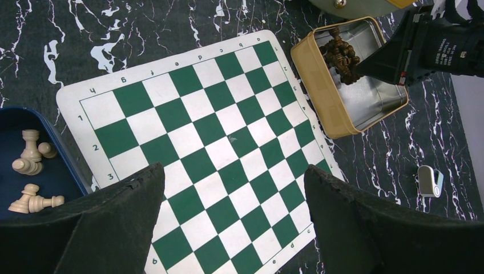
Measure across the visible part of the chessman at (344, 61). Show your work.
Physical span ≈ 9.2 cm
Edges: (329, 41), (358, 79)
Apparent span = √((358 − 329)² + (79 − 41)²) = 48 px
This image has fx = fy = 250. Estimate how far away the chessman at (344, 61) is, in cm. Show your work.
Depth = focal length × physical span / apparent span = 250 × 9.2 / 48 = 47.9 cm
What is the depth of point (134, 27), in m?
0.32
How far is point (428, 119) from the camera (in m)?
0.59
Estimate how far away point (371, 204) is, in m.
0.08
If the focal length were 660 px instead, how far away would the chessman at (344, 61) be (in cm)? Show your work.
Depth = focal length × physical span / apparent span = 660 × 9.2 / 48 = 126.5 cm
